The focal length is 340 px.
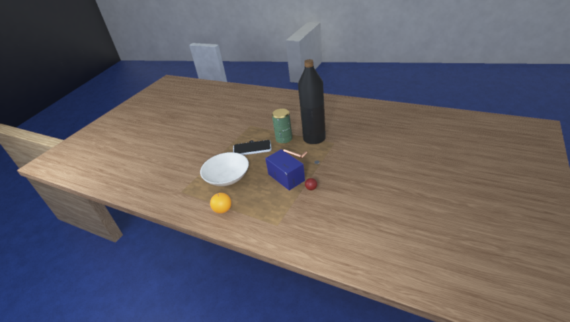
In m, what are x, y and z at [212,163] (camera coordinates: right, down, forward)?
(-0.260, 0.008, 1.229)

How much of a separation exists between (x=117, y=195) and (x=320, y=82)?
2.624 ft

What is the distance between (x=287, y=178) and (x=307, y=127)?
26.4 cm

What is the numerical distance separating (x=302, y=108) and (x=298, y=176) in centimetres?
26.3

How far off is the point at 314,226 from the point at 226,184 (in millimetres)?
326

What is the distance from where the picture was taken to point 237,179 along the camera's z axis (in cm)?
113.1

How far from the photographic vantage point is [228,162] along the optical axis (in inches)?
48.99

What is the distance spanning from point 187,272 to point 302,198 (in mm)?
1023

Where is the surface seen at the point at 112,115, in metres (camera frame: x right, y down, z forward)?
(-0.839, -0.221, 1.677)

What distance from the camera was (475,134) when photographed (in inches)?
48.81

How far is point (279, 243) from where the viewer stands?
955 millimetres

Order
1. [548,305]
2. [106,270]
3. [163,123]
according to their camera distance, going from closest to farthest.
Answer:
[548,305], [163,123], [106,270]

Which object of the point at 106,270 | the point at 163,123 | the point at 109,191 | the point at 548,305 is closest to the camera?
the point at 548,305

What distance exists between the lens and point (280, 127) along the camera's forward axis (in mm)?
1276

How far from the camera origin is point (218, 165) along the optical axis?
1.238m

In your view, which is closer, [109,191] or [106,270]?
[109,191]

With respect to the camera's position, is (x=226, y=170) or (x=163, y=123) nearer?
(x=226, y=170)

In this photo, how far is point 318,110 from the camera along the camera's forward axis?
3.992 ft

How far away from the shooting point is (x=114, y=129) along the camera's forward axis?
1.565 m

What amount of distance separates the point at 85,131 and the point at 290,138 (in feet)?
3.187

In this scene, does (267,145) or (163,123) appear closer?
(267,145)

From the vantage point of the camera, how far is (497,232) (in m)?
0.904

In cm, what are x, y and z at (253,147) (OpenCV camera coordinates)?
(-12.2, -5.3, 131.9)
